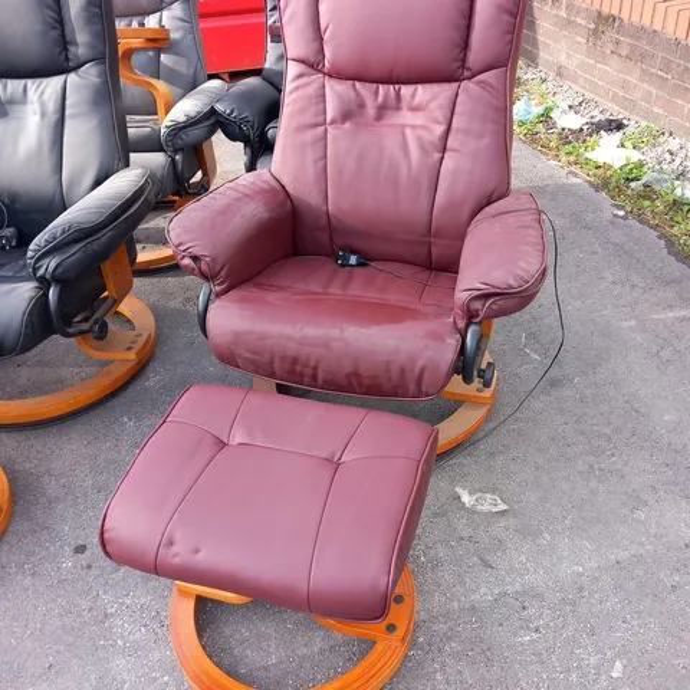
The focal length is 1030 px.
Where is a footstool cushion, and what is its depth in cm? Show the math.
Pixel: (276, 500)
Endpoints: (115, 495), (423, 503)
Size in pixels = √((423 - 115)² + (503 - 495)²) = 308 px
True size ≈ 49.8 cm
Distance from the camera = focal length · true size / size in pixels = 1030 · 49.8 / 308 = 166.5 cm
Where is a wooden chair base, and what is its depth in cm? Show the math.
Pixel: (452, 423)
Endpoints: (253, 385), (489, 411)
Size in pixels = √((489 - 253)² + (411 - 385)²) = 237 px
True size ≈ 51.3 cm
Distance from the camera = focal length · true size / size in pixels = 1030 · 51.3 / 237 = 222.9 cm
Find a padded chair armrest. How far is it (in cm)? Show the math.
Pixel: (500, 260)
Endpoints: (463, 331), (528, 194)
Size in pixels = √((528 - 463)² + (331 - 194)²) = 152 px
True size ≈ 28.4 cm
Distance from the camera = focal length · true size / size in pixels = 1030 · 28.4 / 152 = 192.4 cm
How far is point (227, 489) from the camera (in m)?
1.68
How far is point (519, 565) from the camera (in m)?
1.96
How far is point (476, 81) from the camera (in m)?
2.18
